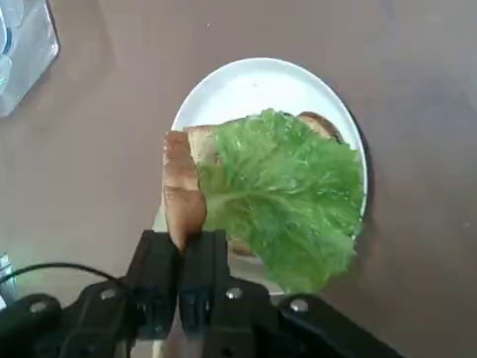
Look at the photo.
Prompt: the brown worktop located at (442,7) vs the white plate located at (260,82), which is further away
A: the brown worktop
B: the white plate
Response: B

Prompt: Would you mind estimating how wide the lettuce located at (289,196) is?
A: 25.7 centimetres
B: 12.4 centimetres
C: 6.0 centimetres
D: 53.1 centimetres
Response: B

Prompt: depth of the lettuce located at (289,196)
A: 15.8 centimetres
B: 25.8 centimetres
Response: B

